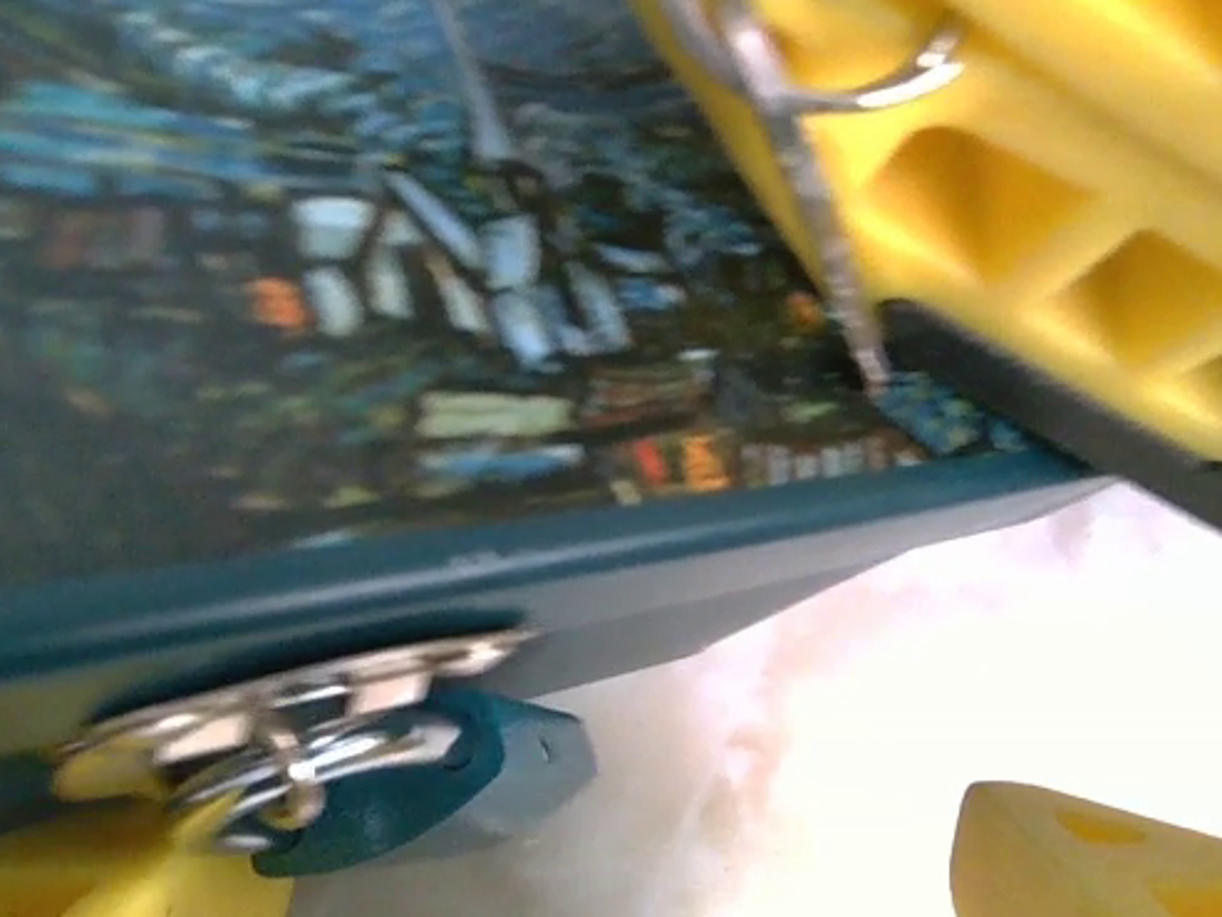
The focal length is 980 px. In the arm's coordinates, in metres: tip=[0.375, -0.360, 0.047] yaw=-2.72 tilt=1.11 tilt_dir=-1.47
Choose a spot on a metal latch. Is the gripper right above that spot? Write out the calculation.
Metal latch: pixel (221, 784)
Spot straight below the gripper: (489, 868)
Gap right in the image ≈ -0.040 m
Gap up in the image ≈ -0.005 m (measured in the arm's xy plane; from this camera angle, the point appears above the landing spot)
Image right, in the arm's axes = (cos(yaw), sin(yaw)) = (cos(-2.72), sin(-2.72)) = (-0.912, -0.409)
Image up, in the arm's axes = (-sin(yaw), cos(yaw)) = (0.409, -0.912)
Move = gap right * image right + gap up * image up = -0.040 * (-0.912, -0.409) + (-0.005) * (0.409, -0.912) = (0.034, 0.021) m
Goal = tip + move = (0.375, -0.360) + (0.034, 0.021) = (0.409, -0.339) m
Length of the move = sqrt(0.034^2 + 0.021^2) = 0.040 m
Lined up (within 0.02 m)? 0.040 >= 0.02, so no
